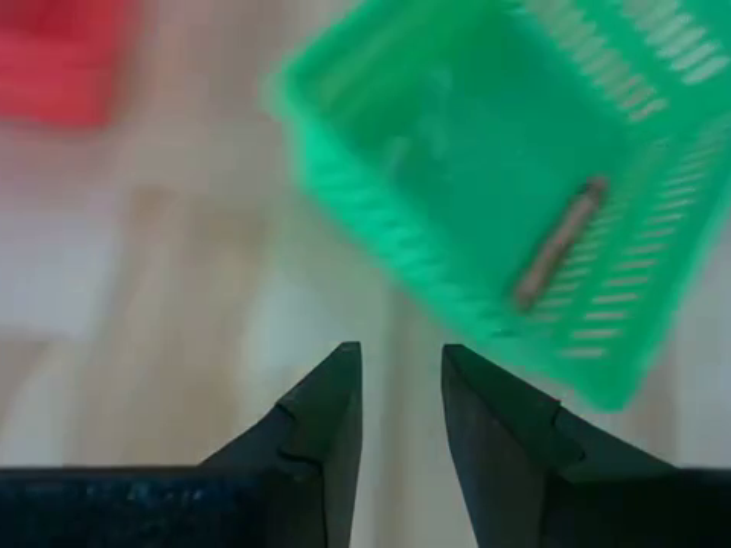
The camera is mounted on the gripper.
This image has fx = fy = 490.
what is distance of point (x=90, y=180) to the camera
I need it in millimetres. ~140 mm
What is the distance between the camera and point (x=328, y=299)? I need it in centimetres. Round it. ~16 cm
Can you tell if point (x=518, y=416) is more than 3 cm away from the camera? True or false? true
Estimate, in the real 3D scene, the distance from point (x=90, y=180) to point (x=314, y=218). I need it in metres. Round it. ~0.07 m
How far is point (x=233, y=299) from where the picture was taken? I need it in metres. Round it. ~0.15 m
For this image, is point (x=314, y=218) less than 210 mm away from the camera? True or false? true
